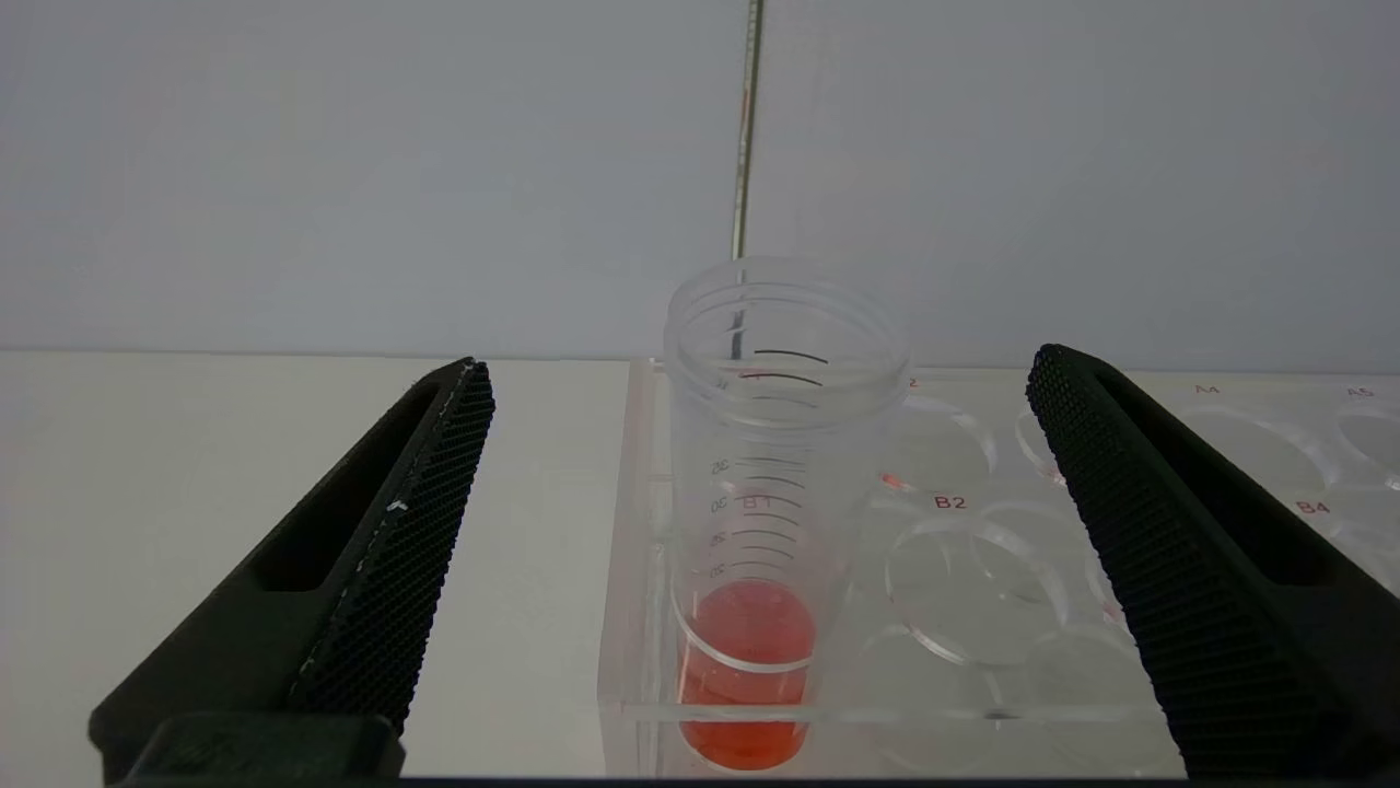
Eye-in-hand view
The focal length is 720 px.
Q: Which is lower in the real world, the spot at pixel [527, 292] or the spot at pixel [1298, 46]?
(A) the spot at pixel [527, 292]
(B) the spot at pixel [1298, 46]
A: A
